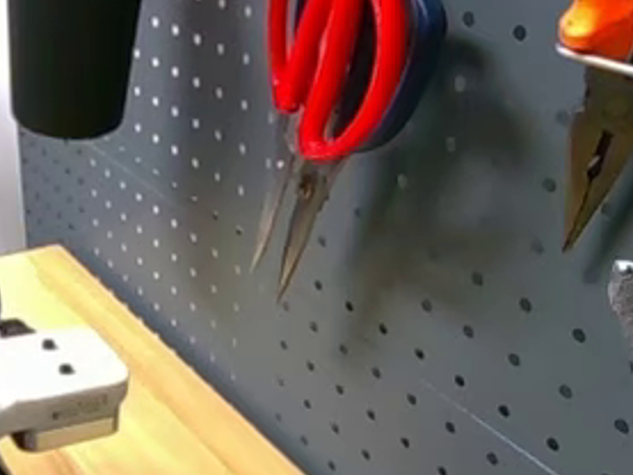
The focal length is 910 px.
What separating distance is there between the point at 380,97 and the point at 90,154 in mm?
400

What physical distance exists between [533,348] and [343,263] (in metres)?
0.12

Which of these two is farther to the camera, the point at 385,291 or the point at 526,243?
the point at 385,291

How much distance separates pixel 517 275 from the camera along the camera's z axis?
35.5 cm

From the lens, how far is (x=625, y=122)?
0.28 meters

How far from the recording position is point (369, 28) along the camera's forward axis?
0.32 meters

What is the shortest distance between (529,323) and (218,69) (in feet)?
0.75

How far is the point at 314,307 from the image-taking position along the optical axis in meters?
0.48

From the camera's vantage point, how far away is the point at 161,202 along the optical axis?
0.59 m

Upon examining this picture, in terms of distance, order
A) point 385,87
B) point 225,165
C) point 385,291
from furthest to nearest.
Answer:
1. point 225,165
2. point 385,291
3. point 385,87

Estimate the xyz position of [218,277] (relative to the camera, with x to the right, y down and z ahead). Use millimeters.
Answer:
(-62, 24, 554)

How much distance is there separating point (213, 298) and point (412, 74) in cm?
27.7

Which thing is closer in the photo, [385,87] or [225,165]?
[385,87]

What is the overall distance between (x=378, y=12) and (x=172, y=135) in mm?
266

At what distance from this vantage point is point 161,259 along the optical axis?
611 millimetres

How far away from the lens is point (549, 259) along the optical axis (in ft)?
1.11

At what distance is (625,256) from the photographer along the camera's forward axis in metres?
0.31

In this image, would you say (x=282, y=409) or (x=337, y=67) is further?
(x=282, y=409)

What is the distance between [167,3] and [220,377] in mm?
236

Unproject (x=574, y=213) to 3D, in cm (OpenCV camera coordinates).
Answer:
(8.2, -0.8, 29.8)

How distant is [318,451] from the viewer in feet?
1.67

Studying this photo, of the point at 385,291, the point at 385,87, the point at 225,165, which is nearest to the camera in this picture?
the point at 385,87

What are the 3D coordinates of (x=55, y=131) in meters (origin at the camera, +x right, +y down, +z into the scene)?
(-0.144, -0.059, 0.483)
